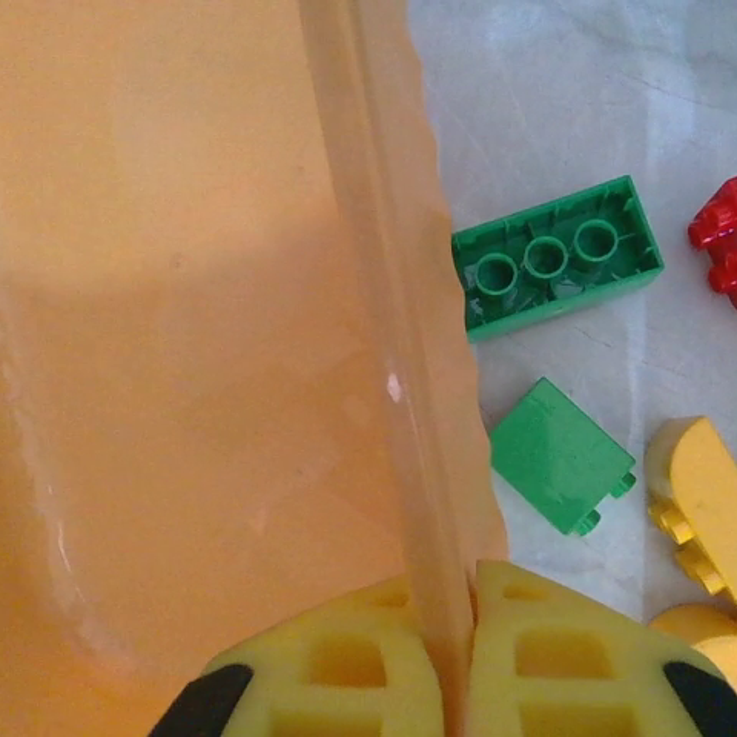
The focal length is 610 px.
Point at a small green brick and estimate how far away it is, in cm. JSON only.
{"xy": [558, 456], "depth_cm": 18.3}
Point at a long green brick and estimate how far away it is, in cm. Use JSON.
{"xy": [556, 274], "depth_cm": 18.2}
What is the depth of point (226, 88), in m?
0.14
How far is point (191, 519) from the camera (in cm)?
16.0
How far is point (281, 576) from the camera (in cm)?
15.5
